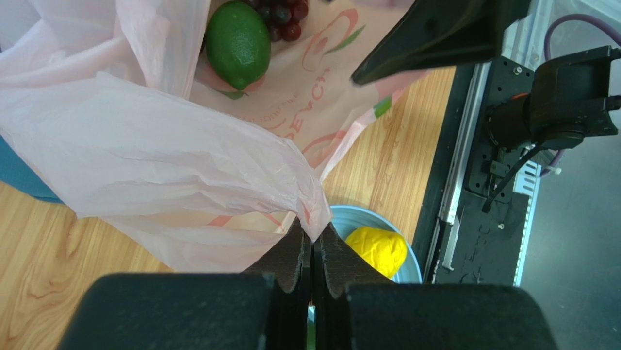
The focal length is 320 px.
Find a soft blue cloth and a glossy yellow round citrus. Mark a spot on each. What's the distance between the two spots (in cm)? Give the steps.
Soft blue cloth: at (18, 175), depth ~ 27.5 cm
Glossy yellow round citrus: at (378, 244), depth ~ 31.7 cm
Offset in the image plane ~ 33.3 cm
Depth offset = 31.7 - 27.5 = 4.2 cm
Distance = sqrt(offset in the image plane**2 + depth offset**2) = sqrt(33.3**2 + 4.2**2) = 33.6 cm
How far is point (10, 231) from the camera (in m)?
0.30
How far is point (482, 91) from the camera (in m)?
0.43
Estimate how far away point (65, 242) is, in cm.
30.8
